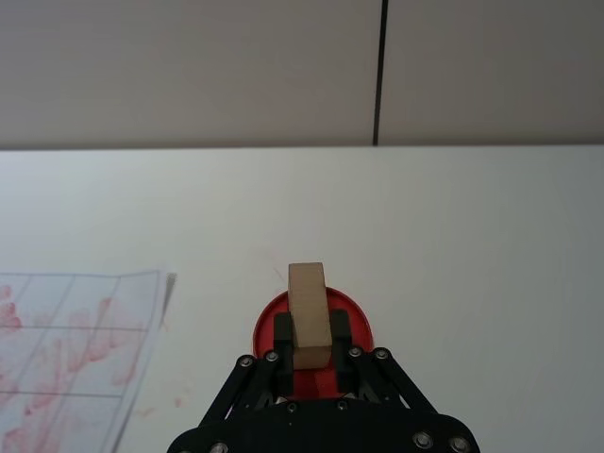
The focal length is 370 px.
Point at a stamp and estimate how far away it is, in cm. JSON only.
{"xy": [309, 310], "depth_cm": 17.3}
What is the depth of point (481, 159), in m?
0.331
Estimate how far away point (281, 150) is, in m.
0.355
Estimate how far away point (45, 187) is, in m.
0.334
